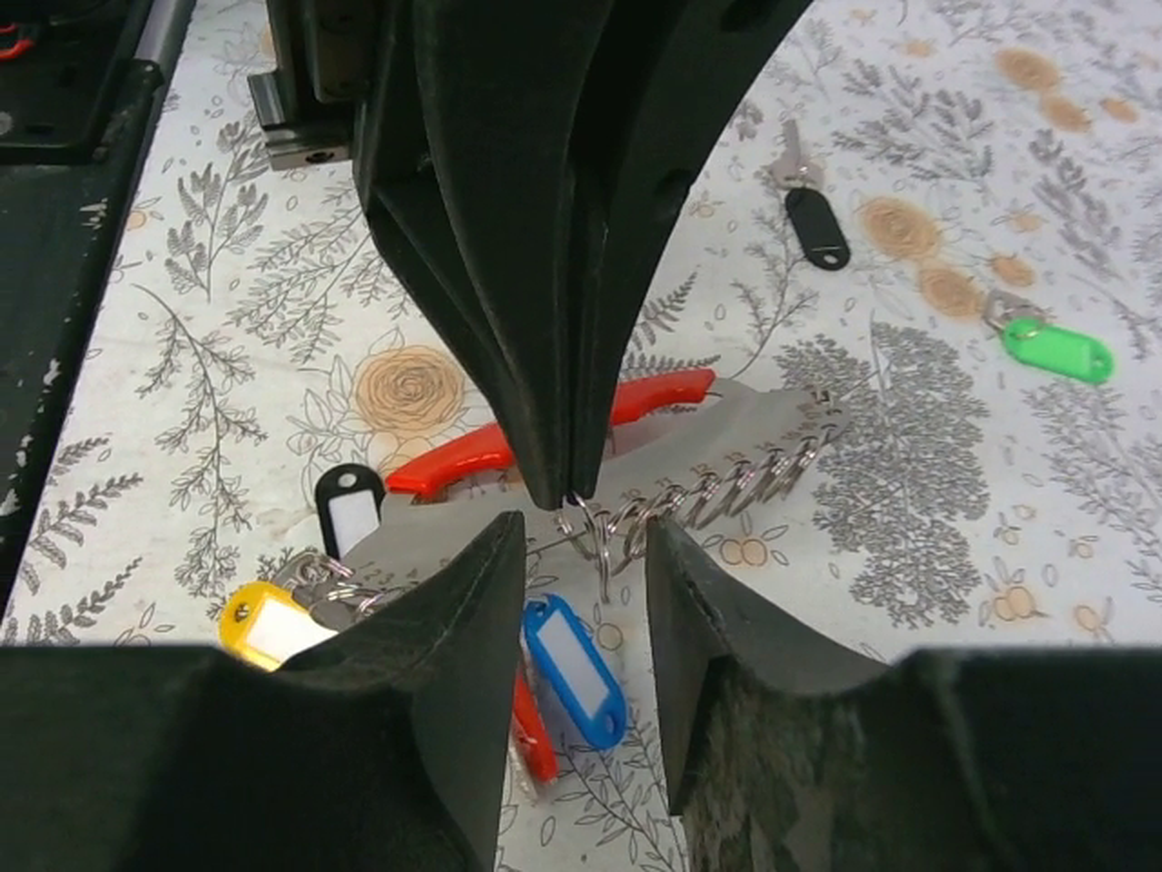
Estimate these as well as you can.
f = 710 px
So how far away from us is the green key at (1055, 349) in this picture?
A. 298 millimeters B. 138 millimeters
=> A
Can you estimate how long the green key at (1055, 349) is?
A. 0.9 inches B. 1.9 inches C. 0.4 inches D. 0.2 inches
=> B
